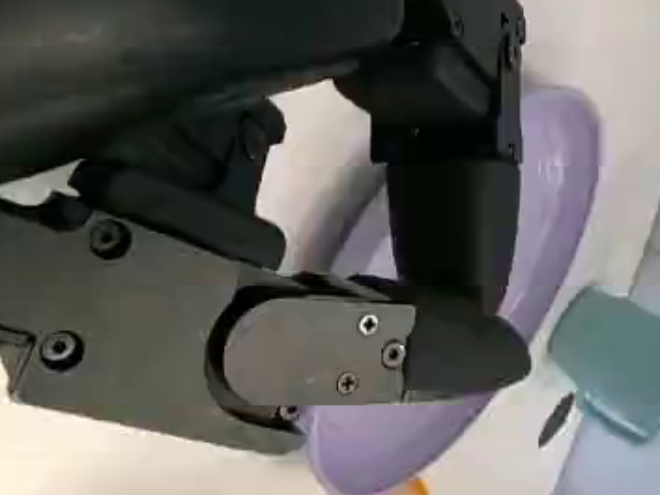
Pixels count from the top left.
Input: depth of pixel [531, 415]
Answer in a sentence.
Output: From the viewpoint of this photo, pixel [531, 415] is 58 centimetres away.
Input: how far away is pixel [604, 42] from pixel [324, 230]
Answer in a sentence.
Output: Pixel [604, 42] lies at a distance from pixel [324, 230] of about 19 centimetres.
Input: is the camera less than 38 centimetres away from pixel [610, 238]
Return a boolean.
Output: False
